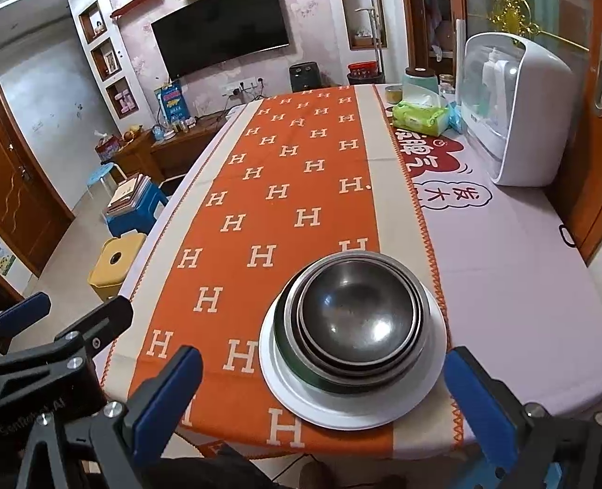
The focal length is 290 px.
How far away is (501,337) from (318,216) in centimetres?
35.5

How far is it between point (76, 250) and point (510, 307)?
3161 mm

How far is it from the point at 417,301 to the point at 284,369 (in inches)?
6.64

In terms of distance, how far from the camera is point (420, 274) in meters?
0.379

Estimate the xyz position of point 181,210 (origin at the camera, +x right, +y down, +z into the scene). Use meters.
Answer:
(-0.282, -0.083, 0.635)

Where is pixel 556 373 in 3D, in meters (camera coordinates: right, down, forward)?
(0.319, 0.157, 0.225)

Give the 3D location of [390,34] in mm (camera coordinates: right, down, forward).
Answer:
(615, -1578, 1644)

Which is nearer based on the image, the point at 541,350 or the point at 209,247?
the point at 541,350

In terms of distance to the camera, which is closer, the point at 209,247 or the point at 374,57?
the point at 209,247

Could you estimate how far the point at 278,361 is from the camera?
32.4 cm

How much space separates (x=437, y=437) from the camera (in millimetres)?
231

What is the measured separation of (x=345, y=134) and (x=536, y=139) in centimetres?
47.4

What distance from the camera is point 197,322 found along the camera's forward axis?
408mm

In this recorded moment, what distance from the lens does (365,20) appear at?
1.635 meters

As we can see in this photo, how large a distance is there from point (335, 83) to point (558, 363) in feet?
7.823

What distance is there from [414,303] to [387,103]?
0.789m

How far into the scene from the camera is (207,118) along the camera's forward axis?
7.724ft

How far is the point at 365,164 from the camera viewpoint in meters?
0.595

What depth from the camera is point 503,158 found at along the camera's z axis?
1.332 feet

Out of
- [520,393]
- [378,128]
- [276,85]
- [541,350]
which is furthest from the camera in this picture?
[276,85]

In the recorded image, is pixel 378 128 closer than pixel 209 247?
No

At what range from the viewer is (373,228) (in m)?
0.461

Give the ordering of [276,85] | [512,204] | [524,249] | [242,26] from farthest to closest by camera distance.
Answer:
[276,85] → [242,26] → [512,204] → [524,249]
